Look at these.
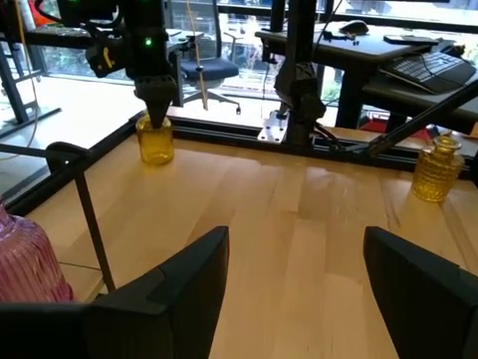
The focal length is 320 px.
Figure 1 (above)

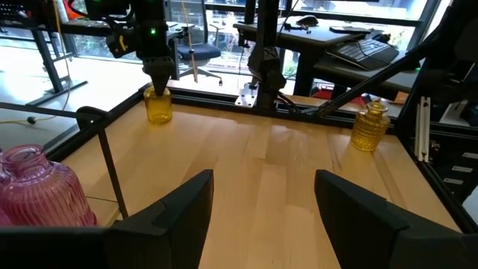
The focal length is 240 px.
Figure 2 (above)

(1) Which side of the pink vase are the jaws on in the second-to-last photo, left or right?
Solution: right
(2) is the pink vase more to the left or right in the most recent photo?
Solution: left
